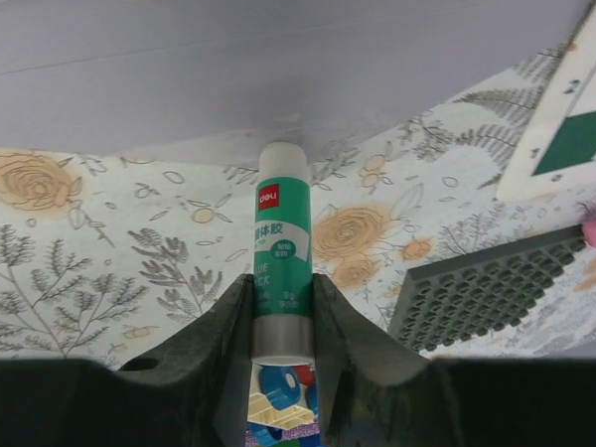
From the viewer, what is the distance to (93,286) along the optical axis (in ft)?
0.648

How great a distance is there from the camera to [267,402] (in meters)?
0.259

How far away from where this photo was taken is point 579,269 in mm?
355

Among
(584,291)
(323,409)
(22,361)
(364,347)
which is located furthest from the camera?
(584,291)

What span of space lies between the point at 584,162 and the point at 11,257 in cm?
28.0

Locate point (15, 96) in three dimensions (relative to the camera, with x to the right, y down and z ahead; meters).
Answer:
(-0.083, -0.037, 0.122)

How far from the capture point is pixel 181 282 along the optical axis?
8.45 inches

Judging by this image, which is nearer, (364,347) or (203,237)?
(364,347)

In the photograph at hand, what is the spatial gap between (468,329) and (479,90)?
0.239 m

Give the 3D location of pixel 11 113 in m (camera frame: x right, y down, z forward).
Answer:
(-0.086, -0.033, 0.125)

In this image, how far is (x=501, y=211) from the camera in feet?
0.817

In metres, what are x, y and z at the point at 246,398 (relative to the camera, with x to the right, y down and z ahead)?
(-0.014, 0.046, 0.112)

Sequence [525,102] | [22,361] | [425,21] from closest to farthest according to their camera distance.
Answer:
[22,361] < [425,21] < [525,102]

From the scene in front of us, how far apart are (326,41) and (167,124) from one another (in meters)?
0.059

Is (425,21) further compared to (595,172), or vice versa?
(595,172)

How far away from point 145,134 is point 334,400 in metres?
0.107

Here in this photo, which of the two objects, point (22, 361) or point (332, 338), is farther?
point (332, 338)

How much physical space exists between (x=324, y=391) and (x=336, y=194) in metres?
0.108

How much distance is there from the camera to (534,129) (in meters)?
0.199

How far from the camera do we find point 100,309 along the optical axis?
0.213 metres

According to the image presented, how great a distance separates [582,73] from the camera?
0.590ft

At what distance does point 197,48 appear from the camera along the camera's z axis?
12.7 cm

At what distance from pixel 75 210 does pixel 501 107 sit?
17.8 cm
